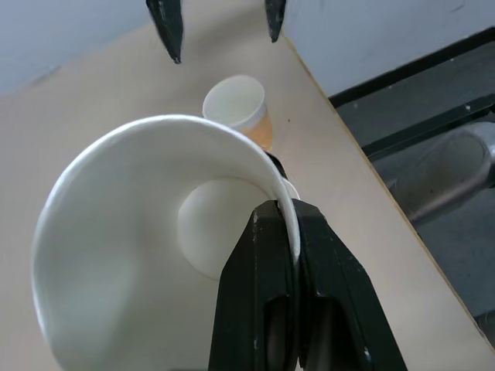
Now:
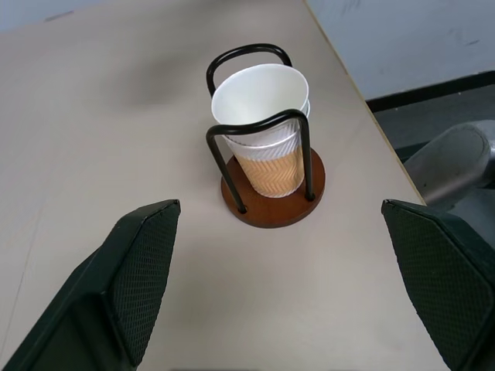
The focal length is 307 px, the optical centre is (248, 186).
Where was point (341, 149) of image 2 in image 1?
[347, 194]
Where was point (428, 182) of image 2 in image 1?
[433, 188]
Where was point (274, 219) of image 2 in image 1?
hidden
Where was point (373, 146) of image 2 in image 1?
[377, 186]
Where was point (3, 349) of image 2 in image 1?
out of view
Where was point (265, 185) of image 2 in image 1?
hidden
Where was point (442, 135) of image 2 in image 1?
[441, 141]
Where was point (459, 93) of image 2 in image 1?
[452, 59]
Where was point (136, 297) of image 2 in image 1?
on the gripper
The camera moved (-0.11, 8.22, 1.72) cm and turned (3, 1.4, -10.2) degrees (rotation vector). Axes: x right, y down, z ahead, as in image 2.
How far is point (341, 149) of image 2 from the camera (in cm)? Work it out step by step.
Match in image 1: (347, 194)
Lens distortion: small
Without the rotation = (347, 194) rotated by (-3, -1.4, 10.2) degrees = (335, 227)
Disparity in y = 227 − 149 = 78 px
Pixels from centre = 227 − 186 = 41 px
Depth = (focal length × move down − pixels from centre × move ahead) / disparity = (307 × 8.22 − 41 × 1.72) / 78 = (2523.54 − 70.52) / 78 = 2453.02 / 78 = 31.4 cm
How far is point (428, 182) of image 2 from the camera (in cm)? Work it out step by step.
Match in image 1: (433, 188)
Lens distortion: small
Without the rotation = (433, 188) rotated by (-3, -1.4, 10.2) degrees = (419, 236)
Disparity in y = 236 − 182 = 54 px
Pixels from centre = 236 − 186 = 50 px
Depth = (focal length × move down − pixels from centre × move ahead) / disparity = (307 × 8.22 − 50 × 1.72) / 54 = (2523.54 − 86) / 54 = 2437.54 / 54 = 45.1 cm
